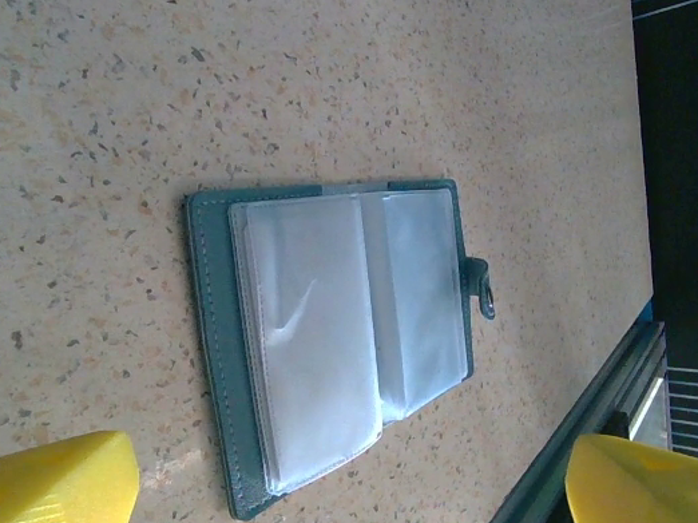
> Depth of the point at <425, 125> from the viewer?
It's about 257 millimeters away.
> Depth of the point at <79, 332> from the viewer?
It's about 133 millimeters away.
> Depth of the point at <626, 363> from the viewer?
It's about 529 millimeters away.
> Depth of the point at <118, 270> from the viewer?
It's about 141 millimeters away.
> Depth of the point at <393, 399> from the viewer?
It's about 210 millimeters away.
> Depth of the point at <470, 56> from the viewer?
It's about 293 millimeters away.
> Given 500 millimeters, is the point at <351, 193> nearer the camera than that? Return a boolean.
True
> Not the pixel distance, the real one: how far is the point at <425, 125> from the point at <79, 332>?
Approximately 185 millimeters.
